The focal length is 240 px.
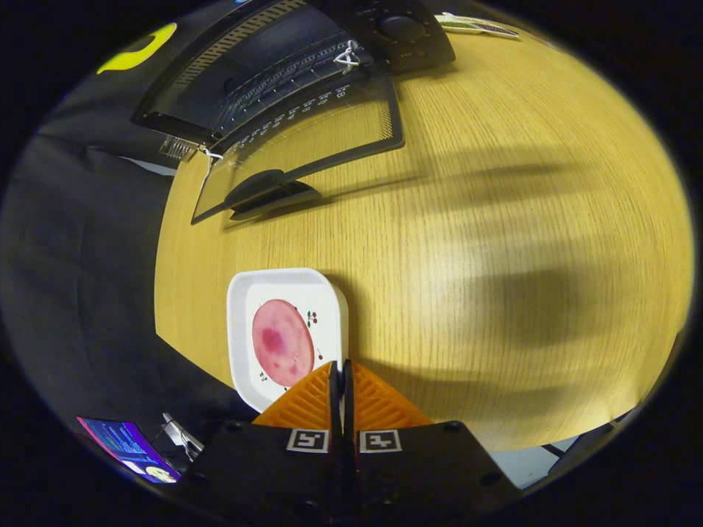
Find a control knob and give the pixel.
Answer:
(401, 28)

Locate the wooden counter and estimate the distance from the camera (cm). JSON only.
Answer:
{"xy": [495, 219], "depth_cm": 12.6}

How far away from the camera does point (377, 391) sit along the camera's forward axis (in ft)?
0.34

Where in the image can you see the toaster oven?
(283, 66)

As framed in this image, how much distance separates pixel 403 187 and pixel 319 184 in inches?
2.94

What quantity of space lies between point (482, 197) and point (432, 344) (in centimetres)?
11.2

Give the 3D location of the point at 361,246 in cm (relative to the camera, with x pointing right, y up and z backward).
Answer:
(0.7, 1.4, -17.1)

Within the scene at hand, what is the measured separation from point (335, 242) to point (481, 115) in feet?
0.55

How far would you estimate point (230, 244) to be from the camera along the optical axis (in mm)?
261

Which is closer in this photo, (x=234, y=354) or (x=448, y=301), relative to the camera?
(x=448, y=301)

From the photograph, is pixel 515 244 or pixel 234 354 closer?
pixel 515 244

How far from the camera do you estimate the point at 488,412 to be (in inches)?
4.40

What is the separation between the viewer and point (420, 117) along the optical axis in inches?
5.94

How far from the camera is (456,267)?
0.450 feet

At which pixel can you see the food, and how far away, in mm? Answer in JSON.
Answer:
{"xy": [283, 342], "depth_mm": 181}

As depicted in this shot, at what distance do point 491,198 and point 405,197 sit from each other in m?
0.06

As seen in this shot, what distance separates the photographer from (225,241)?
0.27 m

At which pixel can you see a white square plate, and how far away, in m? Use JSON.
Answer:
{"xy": [242, 307], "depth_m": 0.213}

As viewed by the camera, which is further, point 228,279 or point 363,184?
point 228,279

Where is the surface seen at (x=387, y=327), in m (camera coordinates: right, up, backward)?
(0.024, -0.050, -0.158)

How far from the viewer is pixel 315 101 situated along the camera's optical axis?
16.6cm

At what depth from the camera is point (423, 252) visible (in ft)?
0.49
